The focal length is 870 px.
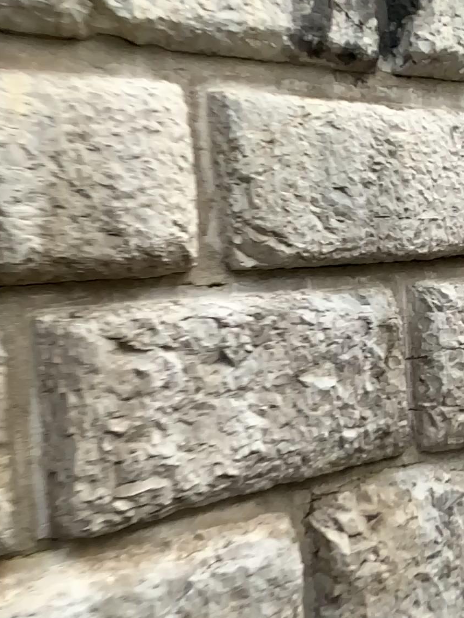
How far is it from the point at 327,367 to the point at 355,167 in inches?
17.1

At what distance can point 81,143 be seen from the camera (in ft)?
4.99

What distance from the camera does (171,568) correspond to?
160cm

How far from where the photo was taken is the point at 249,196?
1729mm

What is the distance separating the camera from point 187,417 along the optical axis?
1.60m

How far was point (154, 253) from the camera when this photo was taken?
159cm

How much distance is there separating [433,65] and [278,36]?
45 centimetres

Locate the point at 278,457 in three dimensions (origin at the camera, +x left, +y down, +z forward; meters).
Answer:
(-0.09, 0.29, 1.71)

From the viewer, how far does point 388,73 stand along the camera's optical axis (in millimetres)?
1982

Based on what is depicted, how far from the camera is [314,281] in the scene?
1850 millimetres

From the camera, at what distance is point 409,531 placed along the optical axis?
187 cm

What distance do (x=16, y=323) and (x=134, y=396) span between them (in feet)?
0.79

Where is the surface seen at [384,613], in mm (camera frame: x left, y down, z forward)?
(-322, 644, 1831)

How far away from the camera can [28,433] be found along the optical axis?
151cm

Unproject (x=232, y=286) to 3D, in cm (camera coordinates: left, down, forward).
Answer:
(0, -5, 175)

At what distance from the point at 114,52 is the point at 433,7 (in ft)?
2.65
